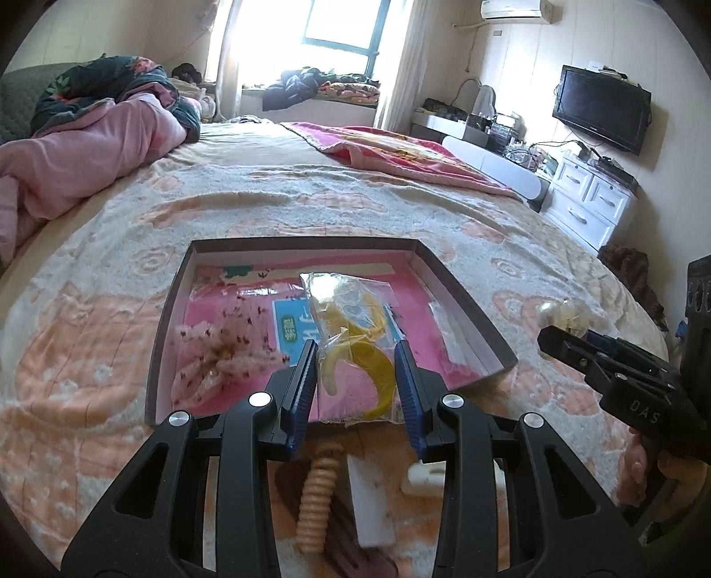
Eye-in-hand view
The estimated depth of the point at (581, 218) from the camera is 116.1 cm.
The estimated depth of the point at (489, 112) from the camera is 203.7 cm.
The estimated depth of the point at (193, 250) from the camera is 28.0 cm.
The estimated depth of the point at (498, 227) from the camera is 58.5 cm.
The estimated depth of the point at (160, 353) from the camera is 16.0 cm.
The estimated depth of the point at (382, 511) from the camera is 12.9 cm.
